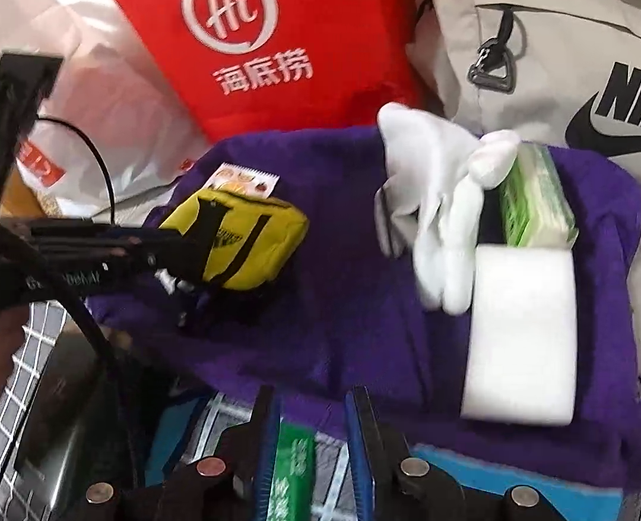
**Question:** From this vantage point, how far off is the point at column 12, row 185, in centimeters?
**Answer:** roughly 67.3 cm

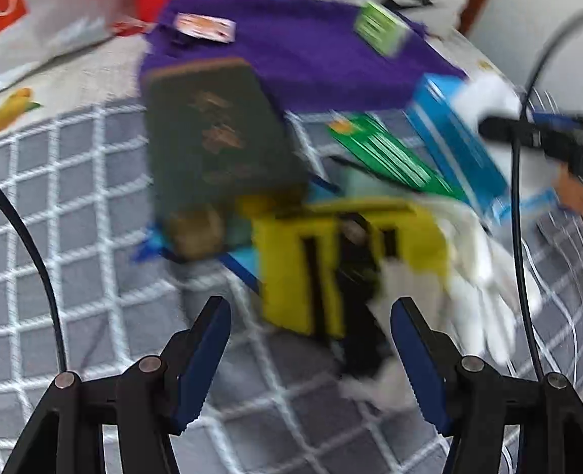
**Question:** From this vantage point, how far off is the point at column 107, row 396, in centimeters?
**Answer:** roughly 6.8 cm

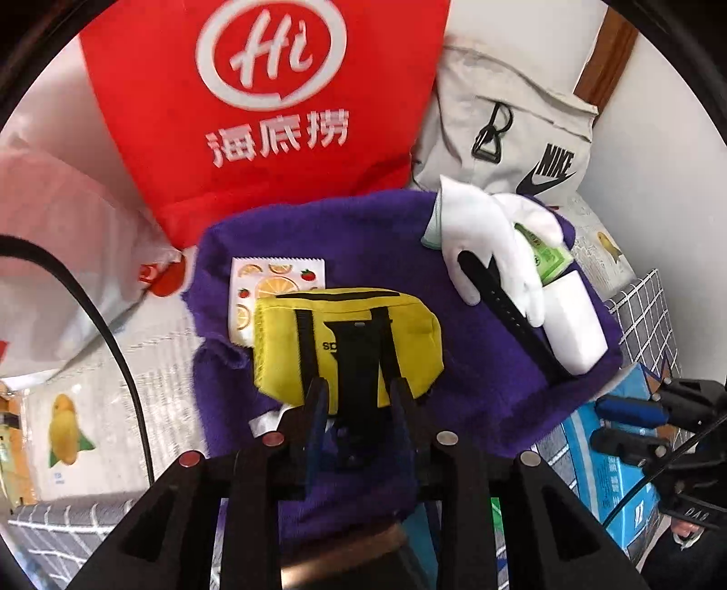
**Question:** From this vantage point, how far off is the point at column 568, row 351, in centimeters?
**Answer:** roughly 18.2 cm

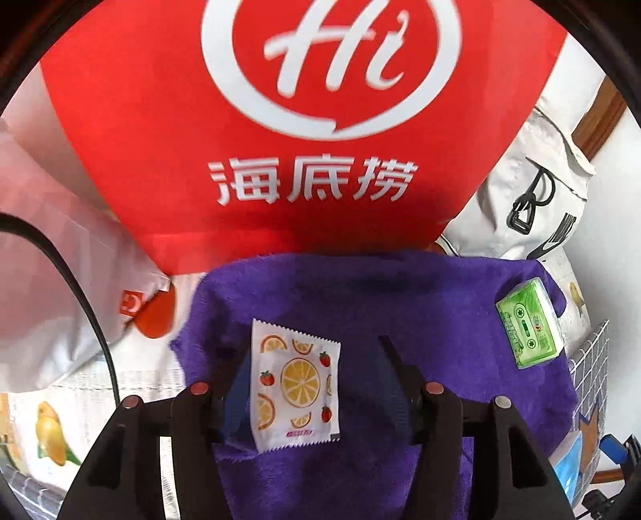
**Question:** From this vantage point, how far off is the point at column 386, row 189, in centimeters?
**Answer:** roughly 11.7 cm

